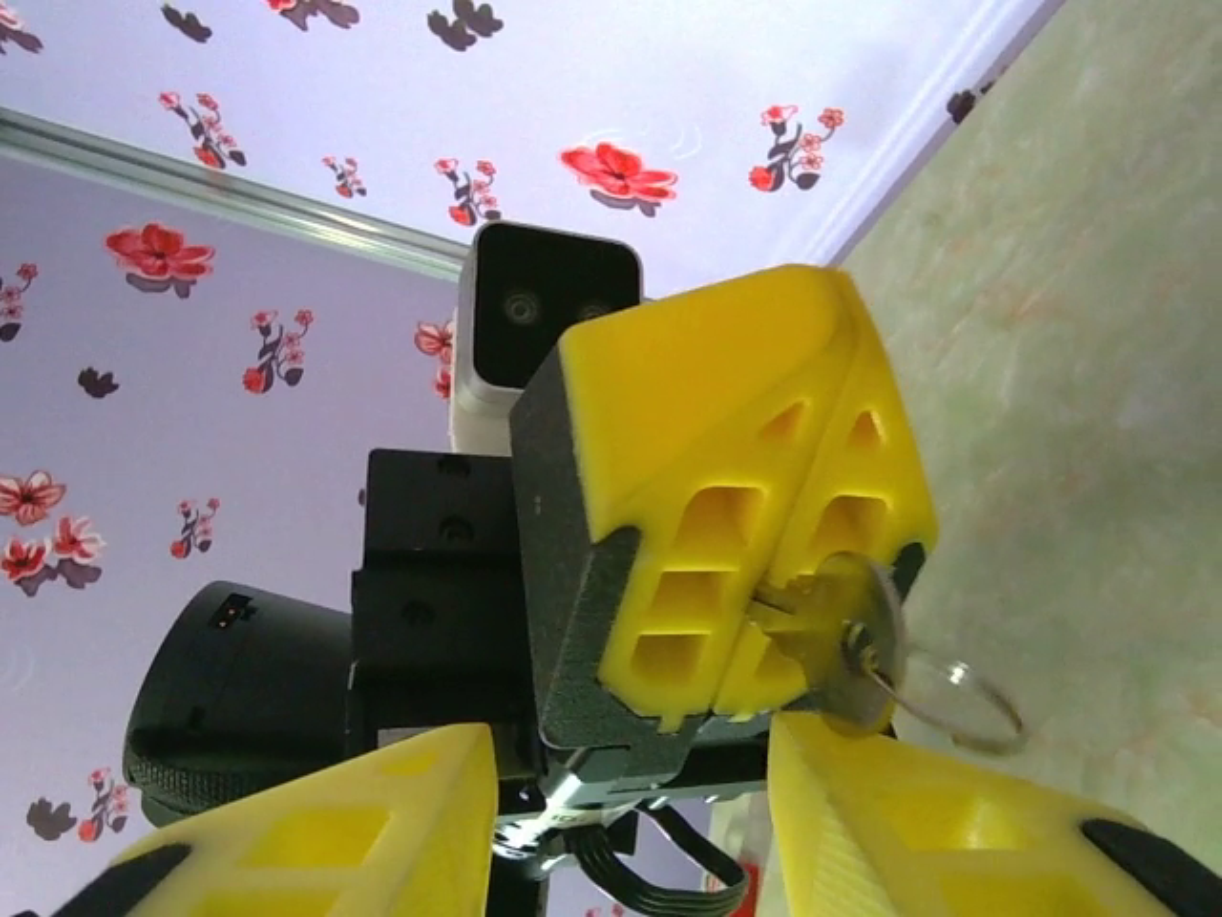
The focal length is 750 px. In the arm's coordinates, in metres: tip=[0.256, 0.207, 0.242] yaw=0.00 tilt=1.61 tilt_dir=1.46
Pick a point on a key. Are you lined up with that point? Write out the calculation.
Key: pixel (839, 640)
Spot straight below the gripper: right of the picture
Gap right in the picture ≈ 0.024 m (measured in the arm's xy plane; from this camera angle, the point appears left of the landing spot)
Gap up in the picture ≈ -0.004 m
Picture right, in the arm's axes = (cos(yaw), sin(yaw)) = (cos(0.00), sin(0.00)) = (1.000, 0.000)
Picture up, in the arm's axes = (-sin(yaw), cos(yaw)) = (0.000, 1.000)
Move = gap right * picture right + gap up * picture up = 0.024 * (1.000, 0.000) + (-0.004) * (0.000, 1.000) = (0.024, -0.004) m
New position = tip + move = (0.256, 0.207) + (0.024, -0.004) = (0.280, 0.203) m
Length of the move = sqrt(0.024^2 + (-0.004)^2) = 0.024 m
Lined up (within 0.02 m)? 0.024 >= 0.02, so no
